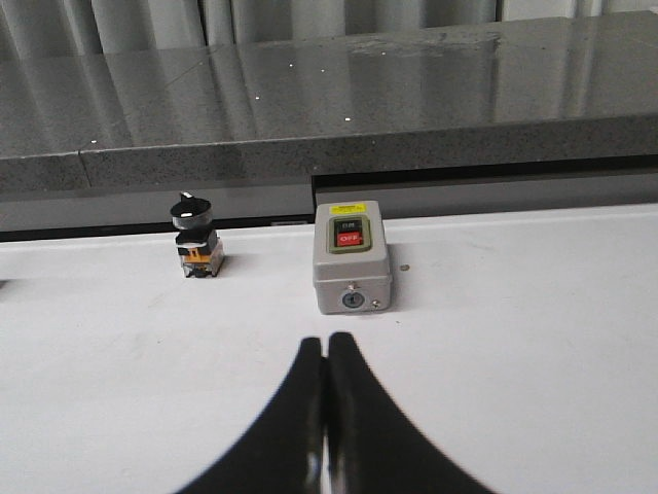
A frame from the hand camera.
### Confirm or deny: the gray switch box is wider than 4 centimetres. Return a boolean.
True

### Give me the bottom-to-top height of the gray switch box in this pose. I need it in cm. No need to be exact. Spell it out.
Five centimetres

